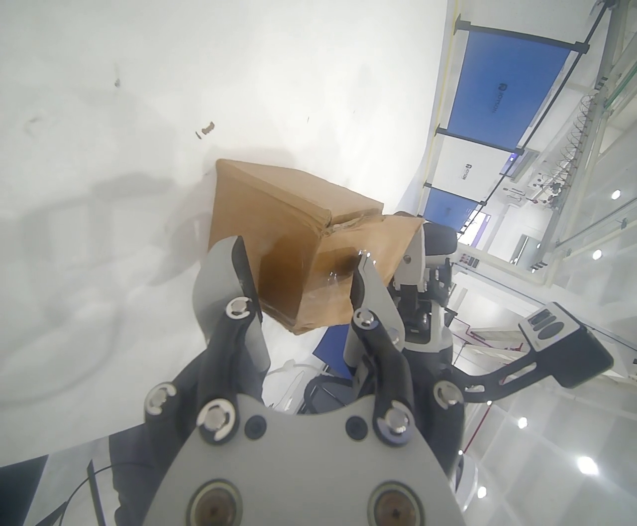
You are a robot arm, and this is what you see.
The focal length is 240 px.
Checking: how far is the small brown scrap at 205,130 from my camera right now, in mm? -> Around 122mm
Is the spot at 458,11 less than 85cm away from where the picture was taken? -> No
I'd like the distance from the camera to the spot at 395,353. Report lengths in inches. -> Around 3.1in
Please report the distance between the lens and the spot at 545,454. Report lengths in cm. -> Around 418.6cm
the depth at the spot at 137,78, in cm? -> Around 8.8cm
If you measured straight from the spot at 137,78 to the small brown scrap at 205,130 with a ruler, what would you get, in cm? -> Around 3.7cm
